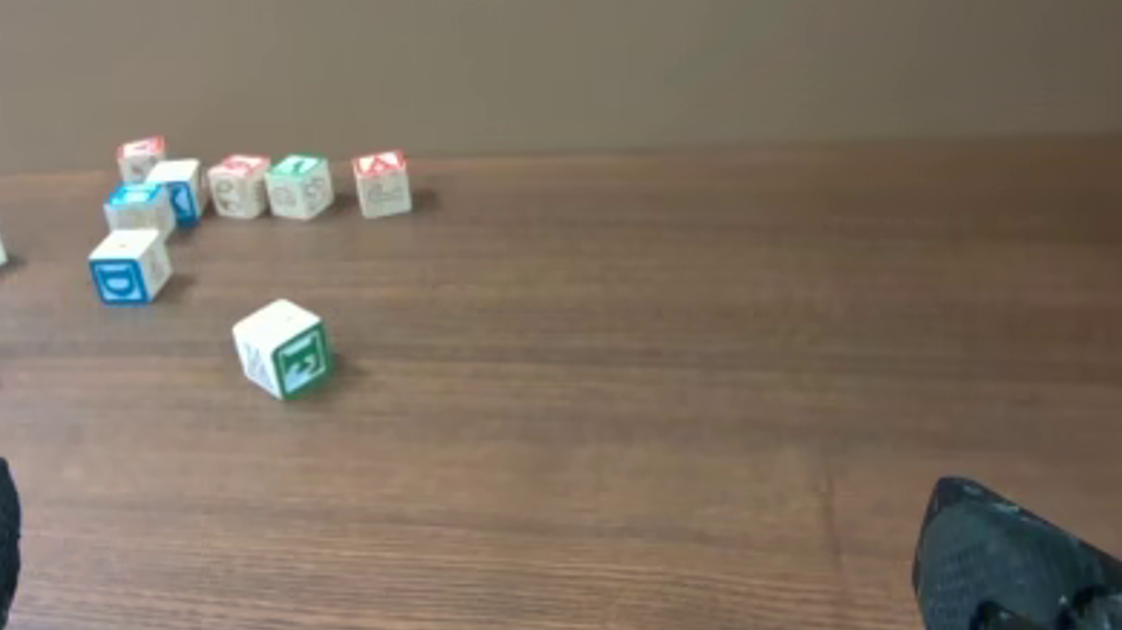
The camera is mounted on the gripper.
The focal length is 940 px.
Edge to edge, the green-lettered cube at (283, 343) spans 4 centimetres.
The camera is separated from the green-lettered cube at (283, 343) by 41 centimetres.
